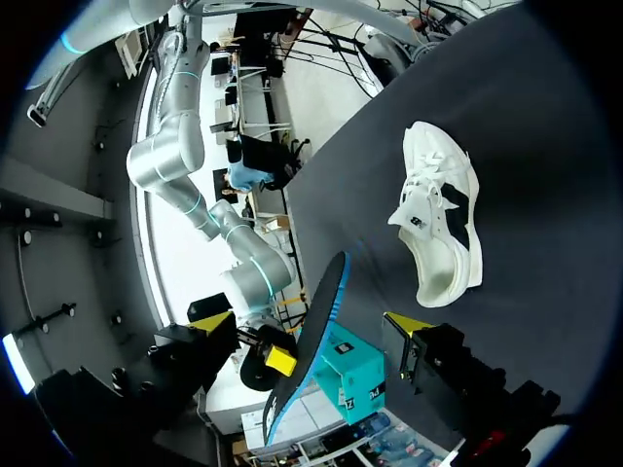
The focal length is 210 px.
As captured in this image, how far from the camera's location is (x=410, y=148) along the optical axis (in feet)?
0.899

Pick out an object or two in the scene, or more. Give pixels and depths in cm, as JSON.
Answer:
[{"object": "insole", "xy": [316, 341], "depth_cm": 15.7}, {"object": "shoe", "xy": [438, 224], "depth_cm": 22.2}]

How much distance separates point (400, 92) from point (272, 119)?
12.476 ft

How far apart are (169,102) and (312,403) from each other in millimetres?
3707

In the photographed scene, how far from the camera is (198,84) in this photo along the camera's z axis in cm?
35.3

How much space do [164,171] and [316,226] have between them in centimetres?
60.0

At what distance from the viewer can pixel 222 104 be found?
2.981 metres

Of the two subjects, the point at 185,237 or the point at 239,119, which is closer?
the point at 239,119

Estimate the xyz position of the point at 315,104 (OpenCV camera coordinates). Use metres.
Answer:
(0.073, -1.555, 2.023)

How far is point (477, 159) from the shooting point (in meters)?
0.215

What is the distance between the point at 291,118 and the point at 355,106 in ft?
5.268

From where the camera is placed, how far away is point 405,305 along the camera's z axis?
43.6 cm

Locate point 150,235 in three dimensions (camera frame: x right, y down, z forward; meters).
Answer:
(-2.609, -0.043, 2.633)

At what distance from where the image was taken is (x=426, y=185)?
24.0cm

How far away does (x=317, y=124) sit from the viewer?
2099 mm

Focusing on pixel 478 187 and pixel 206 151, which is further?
pixel 206 151

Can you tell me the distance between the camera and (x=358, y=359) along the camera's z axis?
0.546 metres

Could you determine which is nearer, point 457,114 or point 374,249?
point 457,114
